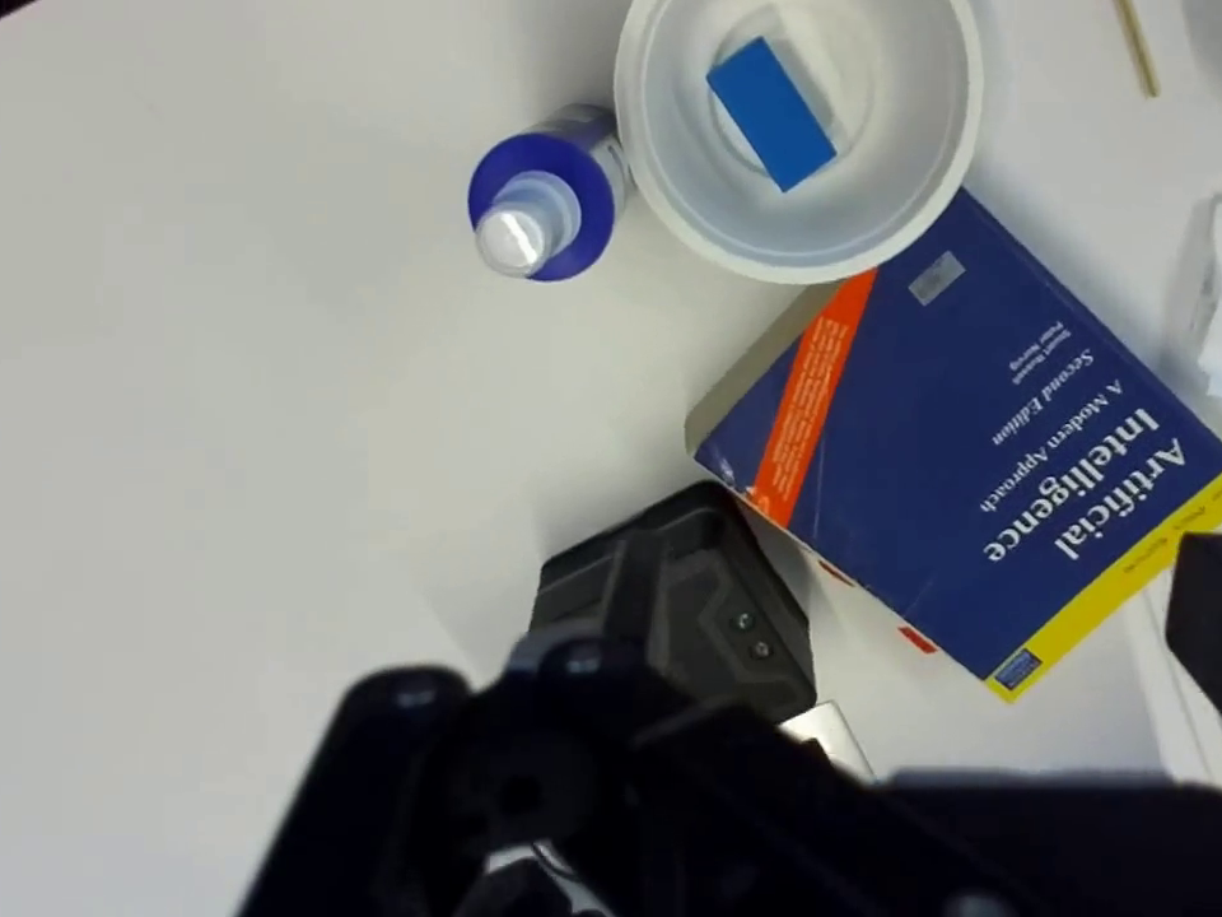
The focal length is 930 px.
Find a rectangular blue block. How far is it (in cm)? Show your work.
Location: (773, 115)
Edges: (732, 54), (811, 174)
Span in the image = √((811 − 732)² + (174 − 54)²) = 144 px
Physical span ≈ 6.4 cm
Distance = focal length × physical span ÷ span in the image = 930 × 6.4 ÷ 144 = 41.3 cm
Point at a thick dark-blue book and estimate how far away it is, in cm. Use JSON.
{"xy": [976, 420], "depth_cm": 48.2}
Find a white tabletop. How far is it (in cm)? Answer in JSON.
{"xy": [237, 420], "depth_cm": 51.6}
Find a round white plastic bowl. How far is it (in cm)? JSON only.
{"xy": [901, 191], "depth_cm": 43.6}
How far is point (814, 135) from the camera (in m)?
0.428
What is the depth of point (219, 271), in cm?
48.1
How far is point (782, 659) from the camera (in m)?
0.509
